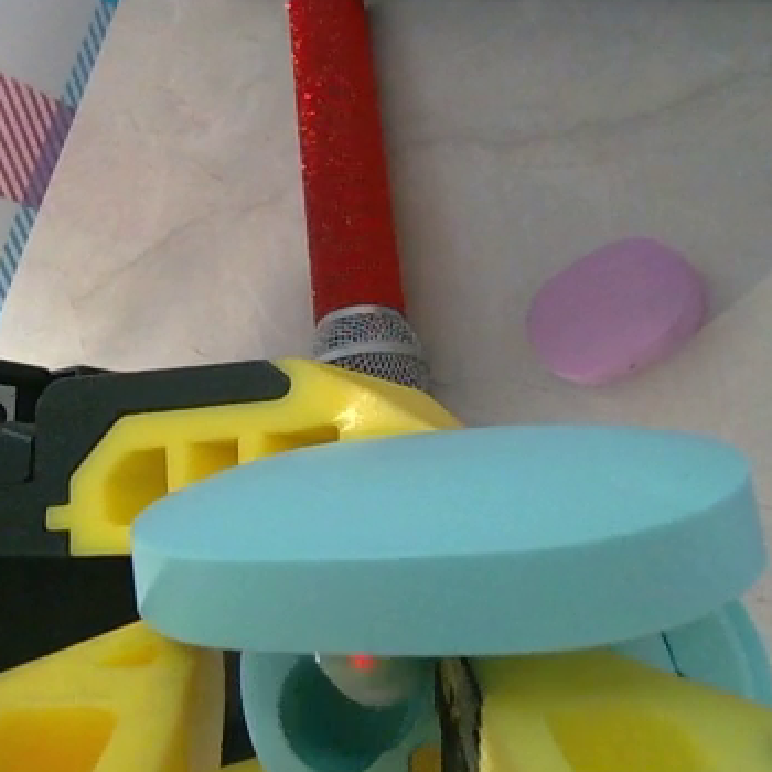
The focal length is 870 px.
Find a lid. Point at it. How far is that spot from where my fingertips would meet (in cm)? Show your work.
Where the fingertips would meet: at (332, 654), depth ~ 9.3 cm
Lid: at (451, 534), depth ~ 6.6 cm
Ahead = object depth - fingertip depth = 6.6 - 9.3 = -2.7 cm
Right of the fingertips ~ 0.9 cm
Down from the fingertips ~ -1.9 cm
Total distance = sqrt(ahead**2 + right**2 + down**2) = sqrt((-2.7)**2 + 0.9**2 + (-1.9)**2) = 3.4 cm
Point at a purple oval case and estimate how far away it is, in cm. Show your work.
Pixel: (616, 309)
Edge pixels: (538, 356), (695, 267)
Span in the image = sqrt((695 - 538)**2 + (356 - 267)**2) = 180 px
Real span ~ 6.0 cm
Distance from the camera = focal length * real span / span in the image = 870 * 6.0 / 180 = 29.0 cm
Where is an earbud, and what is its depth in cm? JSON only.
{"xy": [373, 680], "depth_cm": 9.5}
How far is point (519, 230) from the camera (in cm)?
35.5
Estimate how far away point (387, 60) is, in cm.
43.0
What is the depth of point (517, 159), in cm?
36.3
